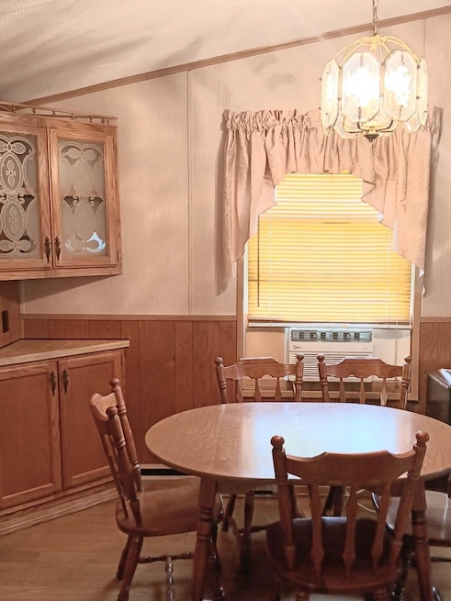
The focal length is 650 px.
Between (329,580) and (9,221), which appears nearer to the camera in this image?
(329,580)

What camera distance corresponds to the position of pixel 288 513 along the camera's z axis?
6.43 feet

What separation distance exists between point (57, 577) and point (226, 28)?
268 centimetres

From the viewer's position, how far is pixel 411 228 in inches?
140

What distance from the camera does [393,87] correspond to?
207cm

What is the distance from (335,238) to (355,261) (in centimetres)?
18

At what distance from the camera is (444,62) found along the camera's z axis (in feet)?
11.6

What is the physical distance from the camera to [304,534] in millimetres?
2246

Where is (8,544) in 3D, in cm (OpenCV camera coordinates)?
(-106, 120, 317)

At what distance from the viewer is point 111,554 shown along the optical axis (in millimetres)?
3056

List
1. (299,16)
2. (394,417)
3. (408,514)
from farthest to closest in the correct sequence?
(299,16) → (394,417) → (408,514)

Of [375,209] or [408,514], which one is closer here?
[408,514]

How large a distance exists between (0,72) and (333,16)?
1673 mm

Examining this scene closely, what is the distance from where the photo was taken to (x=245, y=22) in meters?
3.17

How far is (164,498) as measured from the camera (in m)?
2.60

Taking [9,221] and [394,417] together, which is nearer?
[394,417]

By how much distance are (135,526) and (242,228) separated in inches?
72.5

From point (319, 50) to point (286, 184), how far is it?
2.44ft

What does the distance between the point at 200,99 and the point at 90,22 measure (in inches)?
39.5

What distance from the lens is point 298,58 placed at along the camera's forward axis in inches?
142

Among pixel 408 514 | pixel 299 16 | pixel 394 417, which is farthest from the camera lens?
pixel 299 16

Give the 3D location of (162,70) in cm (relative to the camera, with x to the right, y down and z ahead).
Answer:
(-35, -127, 366)

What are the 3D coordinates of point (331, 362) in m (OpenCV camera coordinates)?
(0.61, 0.36, 3.70)
